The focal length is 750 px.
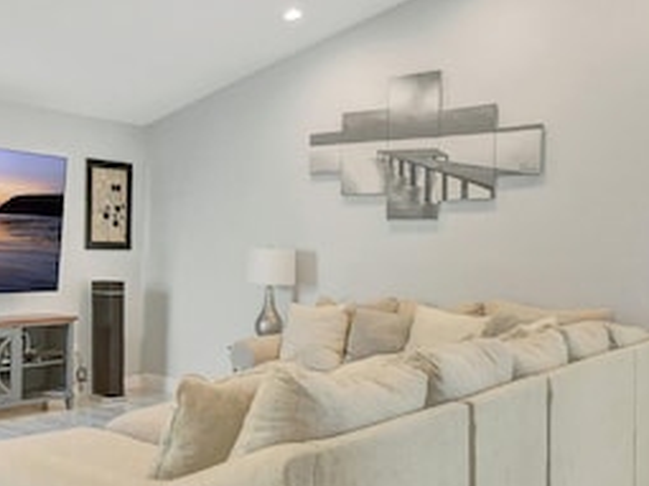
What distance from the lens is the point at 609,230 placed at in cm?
452

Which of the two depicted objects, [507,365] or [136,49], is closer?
[507,365]

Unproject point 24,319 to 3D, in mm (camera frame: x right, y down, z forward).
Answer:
(-2258, 571, 5322)

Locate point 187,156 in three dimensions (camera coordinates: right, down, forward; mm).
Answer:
(-1212, -741, 6366)

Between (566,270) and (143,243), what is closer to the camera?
(566,270)

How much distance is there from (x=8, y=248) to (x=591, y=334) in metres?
4.12

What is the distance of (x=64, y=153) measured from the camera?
6.01m

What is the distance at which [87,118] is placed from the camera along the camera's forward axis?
20.3 feet

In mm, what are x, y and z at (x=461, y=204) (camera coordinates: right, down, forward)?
(838, -239, 5007)

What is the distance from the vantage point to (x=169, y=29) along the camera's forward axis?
497 centimetres

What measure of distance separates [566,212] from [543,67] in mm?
882

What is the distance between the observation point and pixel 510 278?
481 cm

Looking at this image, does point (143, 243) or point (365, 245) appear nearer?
point (365, 245)

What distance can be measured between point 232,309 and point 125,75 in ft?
6.61

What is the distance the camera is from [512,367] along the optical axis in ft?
8.24

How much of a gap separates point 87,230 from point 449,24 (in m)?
3.29

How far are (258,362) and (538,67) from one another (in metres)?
2.52

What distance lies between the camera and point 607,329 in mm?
3614

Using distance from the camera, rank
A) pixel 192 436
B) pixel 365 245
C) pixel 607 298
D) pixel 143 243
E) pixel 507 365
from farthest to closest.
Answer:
1. pixel 143 243
2. pixel 365 245
3. pixel 607 298
4. pixel 507 365
5. pixel 192 436

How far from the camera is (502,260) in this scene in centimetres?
484

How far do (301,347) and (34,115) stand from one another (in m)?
2.90

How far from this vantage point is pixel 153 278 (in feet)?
21.6

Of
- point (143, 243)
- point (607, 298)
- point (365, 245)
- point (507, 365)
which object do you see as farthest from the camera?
point (143, 243)
